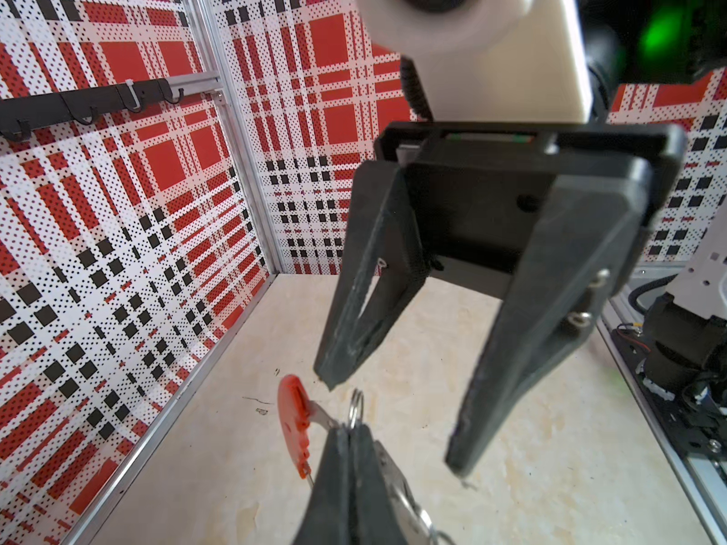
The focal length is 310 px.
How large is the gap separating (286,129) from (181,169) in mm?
241

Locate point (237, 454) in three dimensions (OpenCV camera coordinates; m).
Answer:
(-0.191, 0.257, 0.455)

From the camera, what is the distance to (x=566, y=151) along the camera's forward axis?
4.02 inches

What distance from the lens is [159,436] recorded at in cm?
49.4

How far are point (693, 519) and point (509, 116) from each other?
0.488 metres

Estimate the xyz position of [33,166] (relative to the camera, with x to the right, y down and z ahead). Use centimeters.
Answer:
(-41.0, -12.3, 35.9)

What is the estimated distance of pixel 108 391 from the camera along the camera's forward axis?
0.475 m

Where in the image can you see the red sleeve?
[292,419]

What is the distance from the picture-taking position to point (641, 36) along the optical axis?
0.487 ft

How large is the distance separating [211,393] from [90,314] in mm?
226

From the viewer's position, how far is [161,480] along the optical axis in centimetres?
43.7

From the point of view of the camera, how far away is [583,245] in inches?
3.15

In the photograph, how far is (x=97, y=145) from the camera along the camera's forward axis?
429mm

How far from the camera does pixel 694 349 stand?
0.379m

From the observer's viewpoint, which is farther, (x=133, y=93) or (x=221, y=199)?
(x=221, y=199)

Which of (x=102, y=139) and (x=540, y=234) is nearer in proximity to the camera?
(x=540, y=234)

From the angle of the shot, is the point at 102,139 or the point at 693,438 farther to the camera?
the point at 102,139

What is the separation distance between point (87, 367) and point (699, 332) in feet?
2.643
